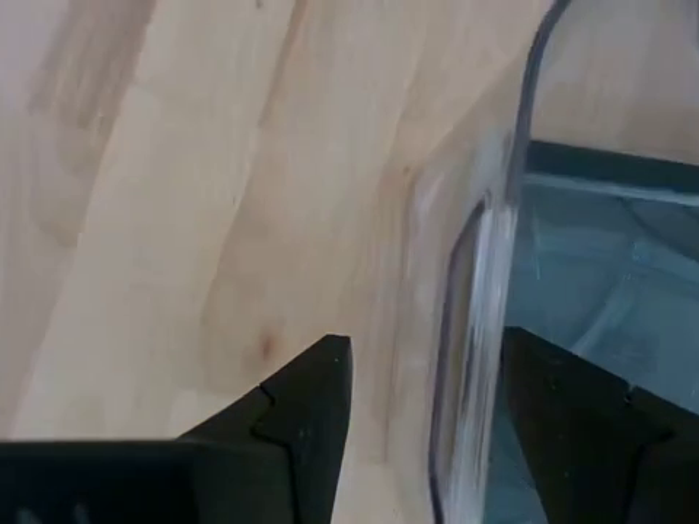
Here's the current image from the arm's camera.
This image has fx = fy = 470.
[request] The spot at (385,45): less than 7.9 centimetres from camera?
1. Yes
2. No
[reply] 2
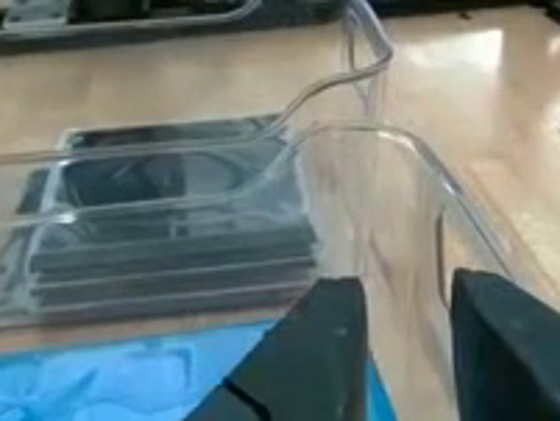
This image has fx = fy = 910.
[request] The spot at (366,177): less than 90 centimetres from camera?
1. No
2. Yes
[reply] 2
